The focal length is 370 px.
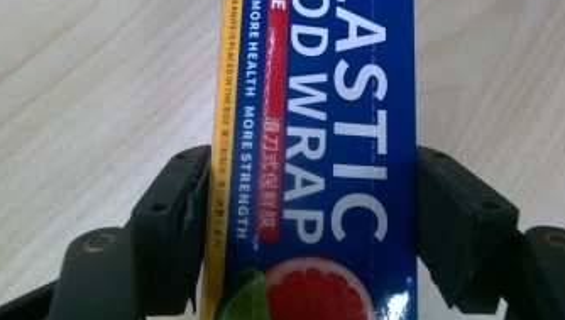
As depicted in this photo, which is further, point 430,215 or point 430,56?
point 430,56

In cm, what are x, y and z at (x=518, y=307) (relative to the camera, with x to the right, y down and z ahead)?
(4.2, 2.6, 6.6)

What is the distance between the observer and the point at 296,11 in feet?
0.29

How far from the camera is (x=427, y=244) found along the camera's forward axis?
82mm

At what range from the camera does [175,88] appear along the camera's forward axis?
0.14m

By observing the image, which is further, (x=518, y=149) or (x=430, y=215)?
(x=518, y=149)

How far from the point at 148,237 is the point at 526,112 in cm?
16.6

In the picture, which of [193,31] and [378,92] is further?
[193,31]

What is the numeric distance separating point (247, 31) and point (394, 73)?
1.46 inches

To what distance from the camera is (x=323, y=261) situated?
0.08 metres

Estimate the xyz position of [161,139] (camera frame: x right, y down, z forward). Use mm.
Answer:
(-47, -8, 140)

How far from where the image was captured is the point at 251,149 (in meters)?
0.08

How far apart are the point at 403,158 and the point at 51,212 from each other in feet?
0.40

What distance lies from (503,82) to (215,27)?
12.6cm

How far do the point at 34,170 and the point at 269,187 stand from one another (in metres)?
0.10

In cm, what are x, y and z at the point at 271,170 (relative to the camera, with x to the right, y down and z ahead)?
(-0.3, 0.2, 8.2)

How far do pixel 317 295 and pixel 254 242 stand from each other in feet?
0.06

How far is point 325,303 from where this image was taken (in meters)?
0.08

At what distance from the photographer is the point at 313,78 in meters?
0.09

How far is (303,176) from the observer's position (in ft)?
0.27

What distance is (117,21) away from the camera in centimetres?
14.3
